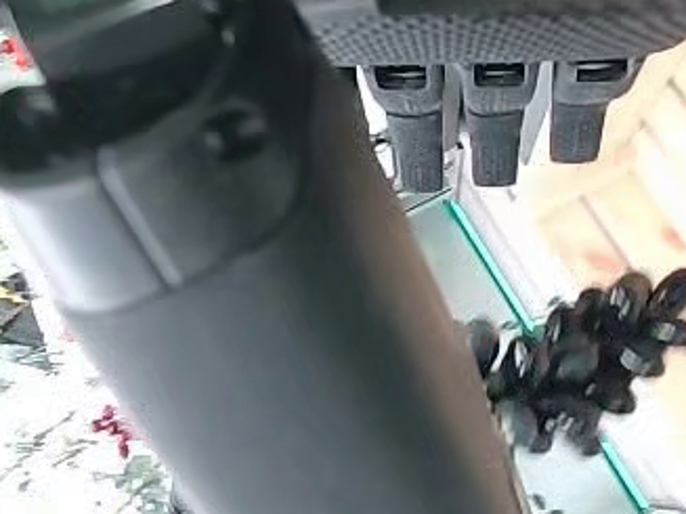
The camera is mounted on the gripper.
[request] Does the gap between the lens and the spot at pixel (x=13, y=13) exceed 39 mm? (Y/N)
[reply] Y
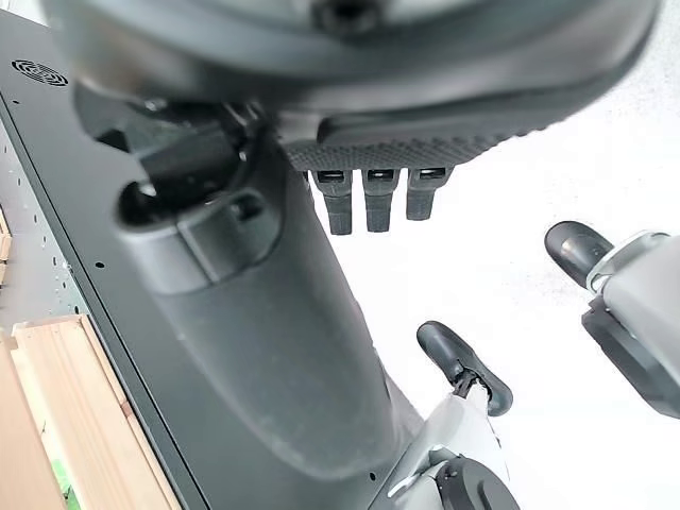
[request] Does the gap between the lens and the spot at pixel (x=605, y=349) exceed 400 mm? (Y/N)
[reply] N
